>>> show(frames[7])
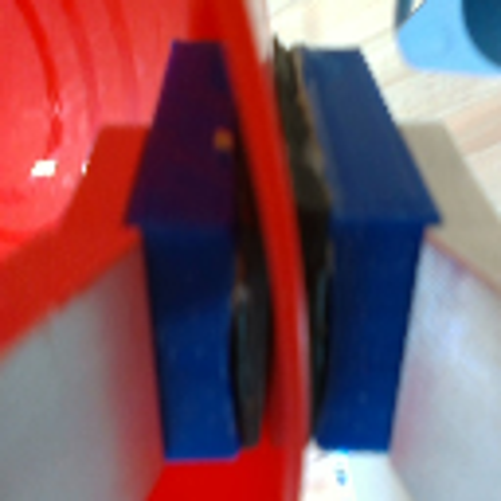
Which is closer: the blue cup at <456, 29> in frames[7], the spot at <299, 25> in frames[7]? That would be the blue cup at <456, 29> in frames[7].
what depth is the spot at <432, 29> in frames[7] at Close to 0.286 meters.
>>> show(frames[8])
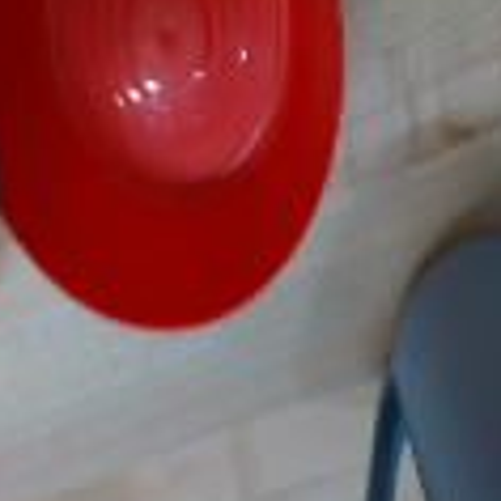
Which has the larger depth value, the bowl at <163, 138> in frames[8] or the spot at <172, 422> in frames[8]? That would be the spot at <172, 422> in frames[8].
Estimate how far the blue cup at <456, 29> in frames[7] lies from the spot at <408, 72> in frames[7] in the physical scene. They're about 0.090 meters apart.
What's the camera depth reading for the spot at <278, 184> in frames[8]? Looks like 0.184 meters.
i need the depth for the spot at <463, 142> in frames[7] About 0.395 meters from the camera.
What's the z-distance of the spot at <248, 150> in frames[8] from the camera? 0.192 meters.
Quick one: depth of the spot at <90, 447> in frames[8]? Depth: 0.229 meters.
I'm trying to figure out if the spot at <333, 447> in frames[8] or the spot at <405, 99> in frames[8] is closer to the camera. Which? The spot at <405, 99> in frames[8] is in front.
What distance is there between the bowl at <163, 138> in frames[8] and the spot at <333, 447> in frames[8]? That's roughly 0.125 meters.
